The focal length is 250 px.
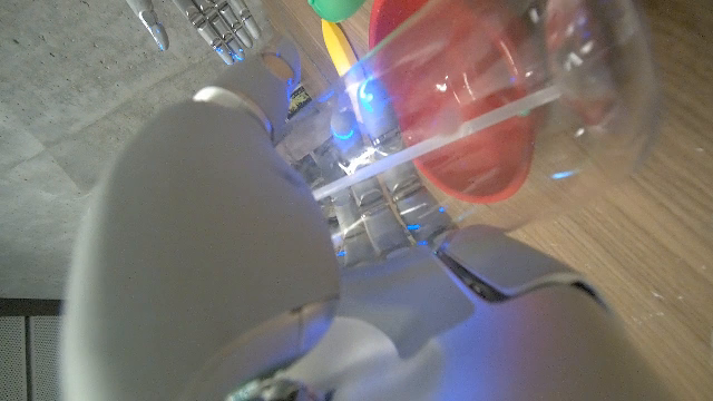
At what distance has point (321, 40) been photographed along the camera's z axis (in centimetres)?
50.4

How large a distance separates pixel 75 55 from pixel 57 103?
5.97 inches

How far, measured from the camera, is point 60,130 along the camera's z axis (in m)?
0.770

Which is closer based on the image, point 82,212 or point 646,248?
point 646,248

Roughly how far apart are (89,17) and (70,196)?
618 mm

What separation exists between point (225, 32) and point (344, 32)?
0.168 m

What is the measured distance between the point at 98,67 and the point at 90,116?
161mm

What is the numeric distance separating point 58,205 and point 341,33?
1.223 m

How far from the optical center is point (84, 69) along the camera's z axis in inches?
27.67

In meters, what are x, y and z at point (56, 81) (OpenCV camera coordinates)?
(-0.812, -0.315, 0.689)

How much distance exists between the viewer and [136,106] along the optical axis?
84.0 cm

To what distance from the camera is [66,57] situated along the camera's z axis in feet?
2.188

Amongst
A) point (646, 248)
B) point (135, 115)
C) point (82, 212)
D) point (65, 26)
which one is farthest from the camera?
point (82, 212)

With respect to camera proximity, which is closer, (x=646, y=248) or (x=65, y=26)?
(x=646, y=248)

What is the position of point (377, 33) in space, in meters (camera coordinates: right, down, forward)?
(0.022, -0.135, 0.212)

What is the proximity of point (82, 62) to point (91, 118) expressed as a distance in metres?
0.169

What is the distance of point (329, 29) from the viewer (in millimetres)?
371

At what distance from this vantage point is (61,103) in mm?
726

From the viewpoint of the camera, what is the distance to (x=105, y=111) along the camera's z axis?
800mm

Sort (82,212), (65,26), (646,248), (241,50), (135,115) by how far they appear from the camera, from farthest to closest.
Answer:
(82,212), (135,115), (65,26), (241,50), (646,248)

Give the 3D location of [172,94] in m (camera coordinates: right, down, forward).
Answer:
(-0.626, -0.361, 0.873)

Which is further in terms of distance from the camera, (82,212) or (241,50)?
(82,212)

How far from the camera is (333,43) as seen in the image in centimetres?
37.6
